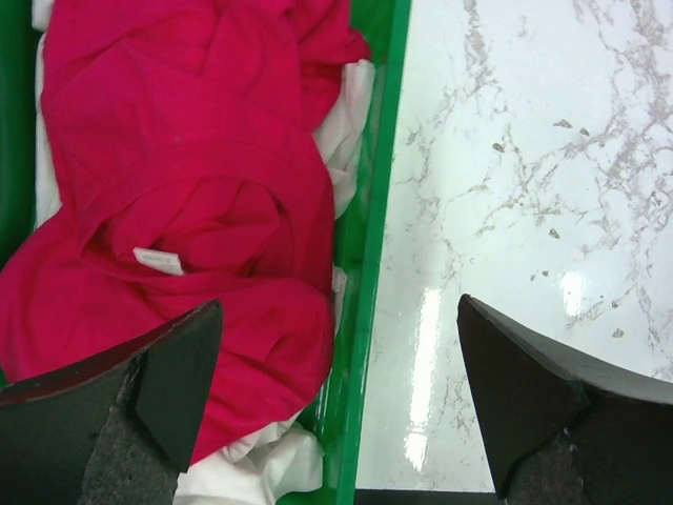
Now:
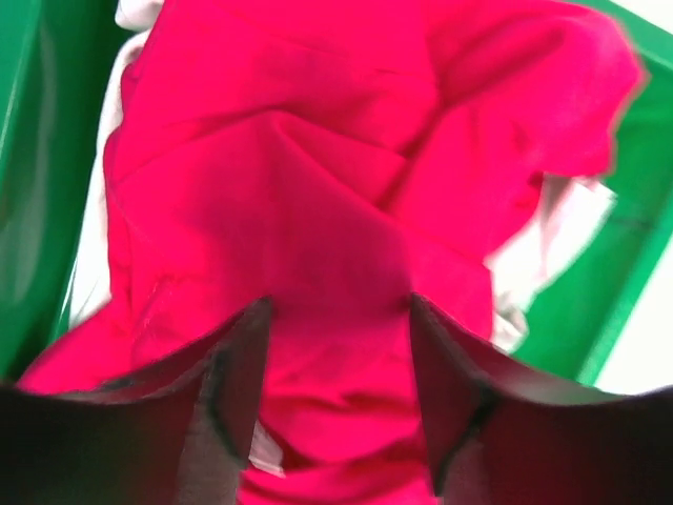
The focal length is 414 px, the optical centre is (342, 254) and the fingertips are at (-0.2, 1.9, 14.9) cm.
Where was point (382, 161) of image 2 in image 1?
[193, 54]
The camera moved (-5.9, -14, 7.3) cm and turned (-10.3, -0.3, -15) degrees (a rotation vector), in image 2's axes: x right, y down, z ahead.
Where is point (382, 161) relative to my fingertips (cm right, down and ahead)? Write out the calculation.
In image 1: (193, 54)
Lens distortion: small
Corrected for the turn = (193, 54) rotated by (10.3, 0.3, 15) degrees = (251, -84)
Parallax in y = -84 - 161 = -245 px
Pixels from centre = -84 - 254 = -338 px
Depth = (focal length * move down - pixels from centre * move ahead) / parallax = (414 * (-14) - (-338) * 7.3) / (-245) = (-5796 - (-2467.4)) / (-245) = -3328.6 / (-245) = 13.6 cm
Right of the camera = (x - centre x) * depth / focal length = (382 - 342) * 13.6 / 414 = 1.3 cm
Down from the camera = (y - centre y) * depth / focal length = (161 - 254) * 13.6 / 414 = -3.1 cm
Offset = (right, down, depth) - fingertips = (1.3, -3.1, 13.6) - (-0.2, 1.9, 14.9) = (1.5, -5.0, -1.3) cm
Is that point where the fingertips would close? no
